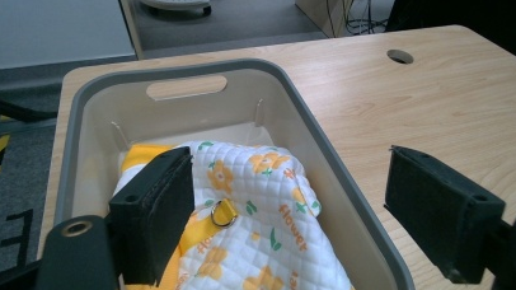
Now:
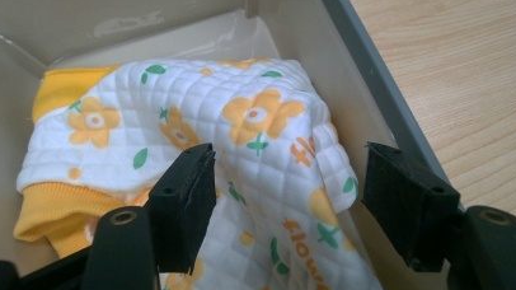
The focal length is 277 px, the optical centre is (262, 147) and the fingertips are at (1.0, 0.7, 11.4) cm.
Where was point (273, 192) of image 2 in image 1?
[274, 193]
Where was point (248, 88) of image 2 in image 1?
[261, 152]
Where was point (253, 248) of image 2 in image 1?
[259, 242]
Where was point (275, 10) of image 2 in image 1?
[273, 123]
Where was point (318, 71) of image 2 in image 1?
[299, 154]
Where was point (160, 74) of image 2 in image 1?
[210, 146]
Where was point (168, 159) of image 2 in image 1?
[205, 197]
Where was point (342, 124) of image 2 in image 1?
[313, 181]
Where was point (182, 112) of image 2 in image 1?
[224, 162]
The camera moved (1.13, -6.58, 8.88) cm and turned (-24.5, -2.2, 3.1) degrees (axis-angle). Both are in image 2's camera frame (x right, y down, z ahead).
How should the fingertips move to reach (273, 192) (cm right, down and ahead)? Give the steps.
Same point in image 1: (274, 193)
Lens distortion: small
Corrected for the turn = (274, 193) rotated by (24.5, 2.2, -3.1) degrees = (284, 71)
Parallax in y = 71 − 192 = -121 px
Pixels from centre = 71 − 147 = -76 px
Depth = (focal length × move down − pixels from centre × move ahead) / parallax = (277 × (-6.58) − (-76) × 8.88) / (-121) = (-1822.66 − (-674.88)) / (-121) = -1147.78 / (-121) = 9.5 cm
Right of the camera = (x − centre x) × depth / focal length = (273 − 262) × 9.5 / 277 = 0.4 cm
Down from the camera = (y − centre y) × depth / focal length = (192 − 147) × 9.5 / 277 = 1.5 cm
Offset = (right, down, depth) − fingertips = (0.4, 1.5, 9.5) − (1.0, 0.7, 11.4) = (-0.6, 0.8, -1.9) cm
Is that point where the fingertips would close? yes
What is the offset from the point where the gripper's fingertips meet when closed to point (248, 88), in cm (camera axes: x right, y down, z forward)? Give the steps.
Same point in image 1: (261, 152)
Lens distortion: small
Corrected for the turn = (261, 152) rotated by (24.5, 2.2, -3.1) degrees = (269, 27)
Parallax in y = 27 − 88 = -61 px
Pixels from centre = 27 − 147 = -120 px
Depth = (focal length × move down − pixels from centre × move ahead) / parallax = (277 × (-6.58) − (-120) × 8.88) / (-61) = (-1822.66 − (-1065.6)) / (-61) = -757.06 / (-61) = 12.4 cm
Right of the camera = (x − centre x) × depth / focal length = (248 − 262) × 12.4 / 277 = -0.6 cm
Down from the camera = (y − centre y) × depth / focal length = (88 − 147) × 12.4 / 277 = -2.6 cm
Offset = (right, down, depth) − fingertips = (-0.6, -2.6, 12.4) − (1.0, 0.7, 11.4) = (-1.6, -3.3, 1.0) cm
Is that point where the fingertips would close? no
